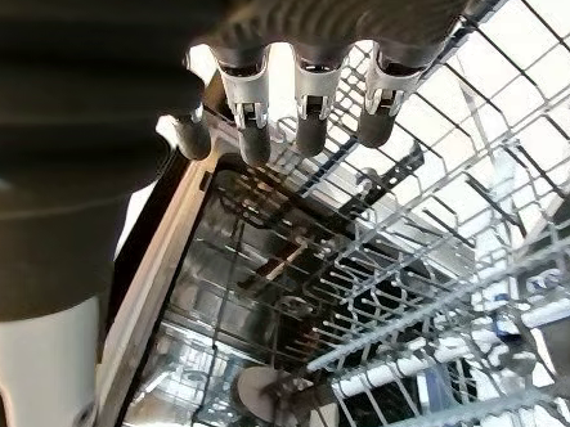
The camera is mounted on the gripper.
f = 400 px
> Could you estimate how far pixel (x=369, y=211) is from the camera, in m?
0.592 metres
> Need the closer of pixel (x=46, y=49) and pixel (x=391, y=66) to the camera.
Pixel (x=46, y=49)
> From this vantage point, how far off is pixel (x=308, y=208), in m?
0.605 metres
